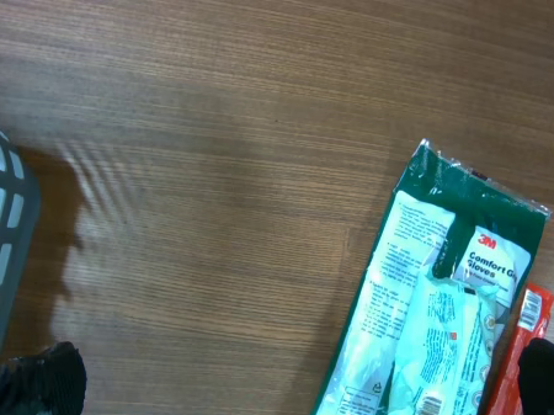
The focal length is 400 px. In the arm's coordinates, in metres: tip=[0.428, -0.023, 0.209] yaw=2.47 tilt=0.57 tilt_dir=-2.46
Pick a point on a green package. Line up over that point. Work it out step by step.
Green package: pixel (462, 228)
Spot straight below the gripper: (269, 293)
Gap right in the picture ≈ 0.154 m
Gap up in the picture ≈ 0.054 m
Picture right, in the arm's axes = (cos(yaw), sin(yaw)) = (cos(2.47), sin(2.47)) = (-0.783, 0.622)
Picture up, in the arm's axes = (-sin(yaw), cos(yaw)) = (-0.622, -0.783)
Move = gap right · picture right + gap up · picture up = 0.154 · (-0.783, 0.622) + 0.054 · (-0.622, -0.783) = (-0.154, 0.054) m
Goal = tip + move = (0.428, -0.023) + (-0.154, 0.054) = (0.274, 0.031) m
Distance to move = √((-0.154)² + 0.054²) = 0.163 m
Lined up before moving (within 0.02 m)? 0.163 ≥ 0.02, so no
